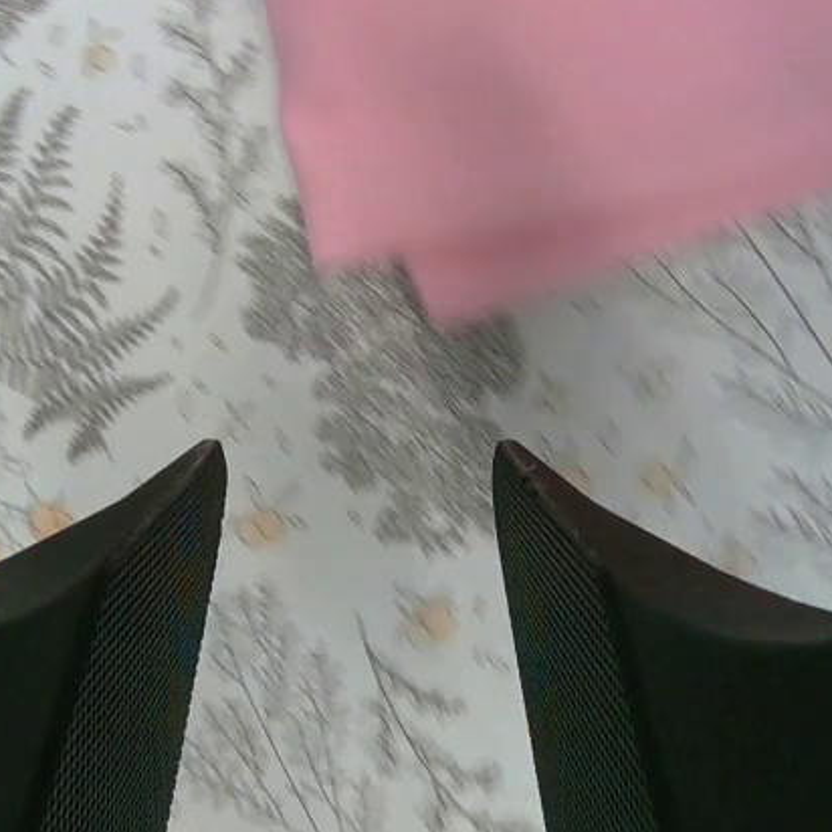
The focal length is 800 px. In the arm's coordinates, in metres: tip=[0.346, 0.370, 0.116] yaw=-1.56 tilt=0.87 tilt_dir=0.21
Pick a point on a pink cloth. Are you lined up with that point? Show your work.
Pink cloth: at (554, 71)
Spot straight below the gripper: (433, 414)
Offset right in the image ≈ 0.035 m
Offset up in the image ≈ 0.098 m
Image right, in the arm's axes = (cos(yaw), sin(yaw)) = (cos(-1.56), sin(-1.56)) = (0.011, -1.000)
Image up, in the arm's axes = (-sin(yaw), cos(yaw)) = (1.000, 0.011)
Move = offset right × image right + offset up × image up = 0.035 × (0.011, -1.000) + 0.098 × (1.000, 0.011) = (0.098, -0.034) m
Target = tip + move = (0.346, 0.370) + (0.098, -0.034) = (0.444, 0.336) m
Distance to move = √(0.098² + (-0.034)²) = 0.104 m
Lined up (within 0.02 m)? 0.104 ≥ 0.02, so no
